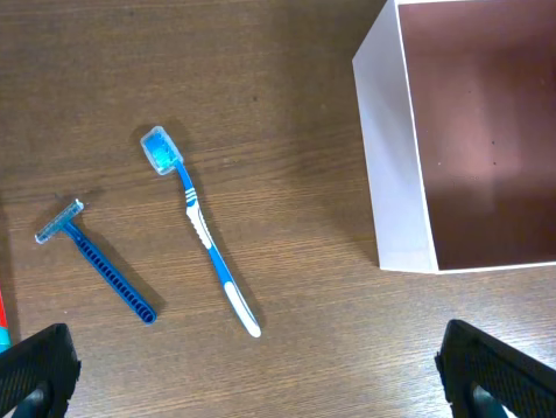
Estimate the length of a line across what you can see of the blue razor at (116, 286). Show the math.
Physical size ≈ 11.3 cm
Edges: (55, 217), (149, 324)
Size in the image = √((149 − 55)² + (324 − 217)²) = 142 px
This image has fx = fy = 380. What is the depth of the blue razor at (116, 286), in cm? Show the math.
Distance from the camera = focal length × physical size ÷ size in the image = 380 × 11.3 ÷ 142 = 30.2 cm
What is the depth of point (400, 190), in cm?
26.5
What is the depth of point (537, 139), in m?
0.344
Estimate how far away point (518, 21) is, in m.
0.305
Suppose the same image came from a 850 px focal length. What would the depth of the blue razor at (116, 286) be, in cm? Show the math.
Distance from the camera = focal length × physical size ÷ size in the image = 850 × 11.3 ÷ 142 = 67.6 cm
